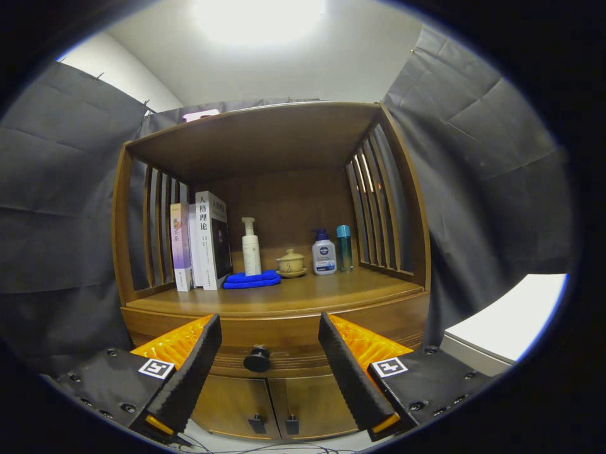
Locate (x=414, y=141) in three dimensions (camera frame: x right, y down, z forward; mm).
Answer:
(638, -541, 934)

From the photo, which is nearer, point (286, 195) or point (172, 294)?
point (172, 294)

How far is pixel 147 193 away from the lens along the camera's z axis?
1.205ft

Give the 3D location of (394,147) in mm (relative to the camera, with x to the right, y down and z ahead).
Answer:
(176, -170, 334)

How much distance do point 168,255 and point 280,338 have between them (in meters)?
0.366

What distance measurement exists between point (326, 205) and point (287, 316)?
441mm

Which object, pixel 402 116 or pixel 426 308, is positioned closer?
pixel 426 308

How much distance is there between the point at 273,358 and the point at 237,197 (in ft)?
1.765

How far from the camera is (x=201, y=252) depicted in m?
0.422

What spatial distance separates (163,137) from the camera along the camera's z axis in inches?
12.45

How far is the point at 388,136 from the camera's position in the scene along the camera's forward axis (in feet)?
1.123

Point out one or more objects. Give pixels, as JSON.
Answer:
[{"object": "white block", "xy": [501, 324]}]

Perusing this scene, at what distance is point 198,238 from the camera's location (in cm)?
42.7

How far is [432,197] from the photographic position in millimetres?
877

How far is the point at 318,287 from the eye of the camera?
15.84 inches

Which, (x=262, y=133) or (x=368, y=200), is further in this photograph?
(x=368, y=200)

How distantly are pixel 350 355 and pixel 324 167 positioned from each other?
0.633m

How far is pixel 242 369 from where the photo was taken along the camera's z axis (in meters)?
0.227
